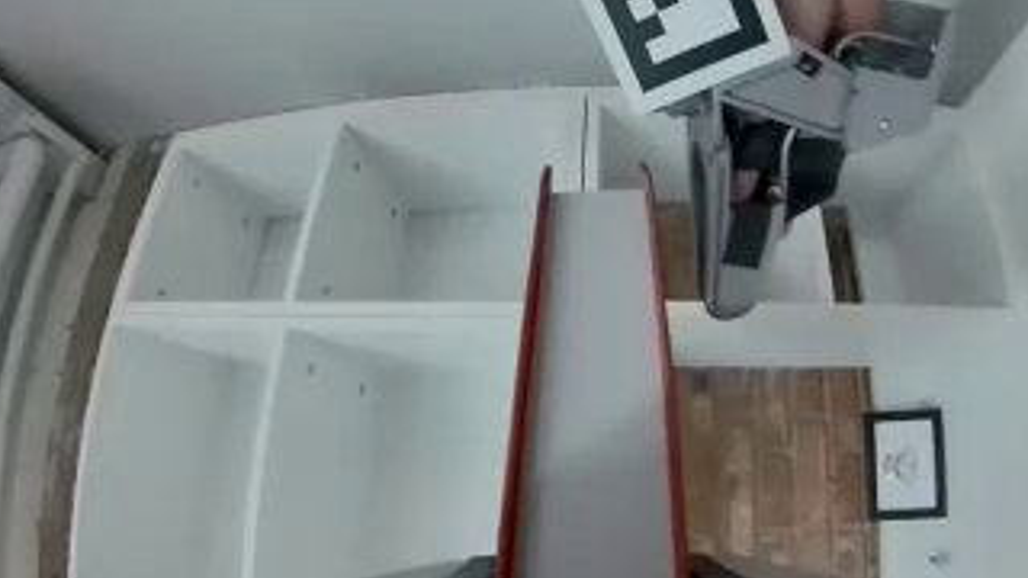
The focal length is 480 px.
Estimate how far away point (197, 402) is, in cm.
66.5
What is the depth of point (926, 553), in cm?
56.5
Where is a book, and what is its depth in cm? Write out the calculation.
Location: (595, 557)
Edges: (503, 518), (686, 524)
Apparent size = √((686 - 503)² + (524 - 518)²) = 183 px
True size ≈ 3.8 cm
Depth = focal length · true size / apparent size = 480 · 3.8 / 183 = 10.0 cm
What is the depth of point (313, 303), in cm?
49.8
